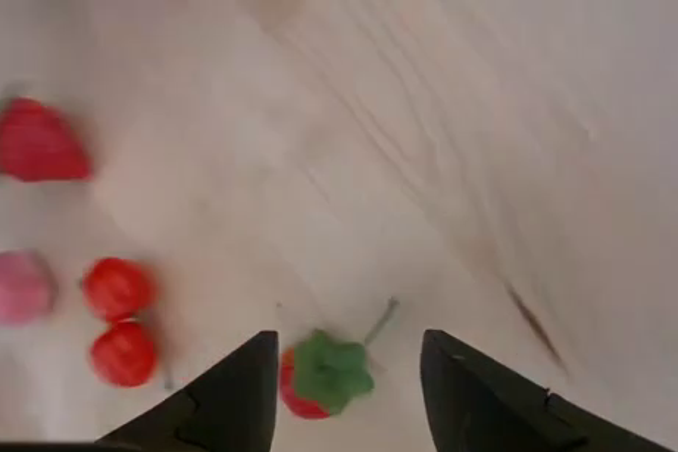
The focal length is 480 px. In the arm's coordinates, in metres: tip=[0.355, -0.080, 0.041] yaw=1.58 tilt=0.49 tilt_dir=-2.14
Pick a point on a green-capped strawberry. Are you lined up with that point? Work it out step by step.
Green-capped strawberry: pixel (321, 377)
Where the gripper would land: (400, 318)
Gap right in the image ≈ -0.020 m
Gap up in the image ≈ -0.017 m
Image right, in the arm's axes = (cos(yaw), sin(yaw)) = (cos(1.58), sin(1.58)) = (-0.009, 1.000)
Image up, in the arm's axes = (-sin(yaw), cos(yaw)) = (-1.000, -0.009)
Move = gap right × image right + gap up × image up = -0.020 × (-0.009, 1.000) + (-0.017) × (-1.000, -0.009) = (0.017, -0.020) m
New position = tip + move = (0.355, -0.080) + (0.017, -0.020) = (0.372, -0.100) m
Length of the move = √(0.017² + (-0.020)²) = 0.026 m
Lined up (within 0.02 m)? 0.026 ≥ 0.02, so no
